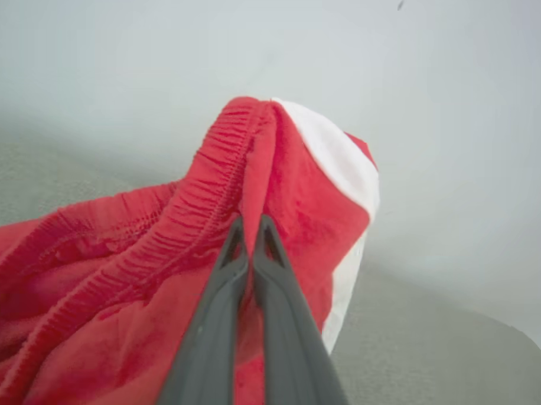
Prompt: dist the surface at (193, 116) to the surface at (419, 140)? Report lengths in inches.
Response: Close to 11.4 in.

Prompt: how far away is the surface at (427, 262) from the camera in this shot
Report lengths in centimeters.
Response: It's roughly 56.1 cm from the lens.

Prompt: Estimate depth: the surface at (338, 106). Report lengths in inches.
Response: About 13.7 in from the camera.

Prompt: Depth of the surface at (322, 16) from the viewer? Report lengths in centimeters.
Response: The surface at (322, 16) sits about 28.9 cm away.

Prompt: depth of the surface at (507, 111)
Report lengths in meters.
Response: Close to 0.367 m.

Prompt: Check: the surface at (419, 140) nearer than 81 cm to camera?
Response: Yes.

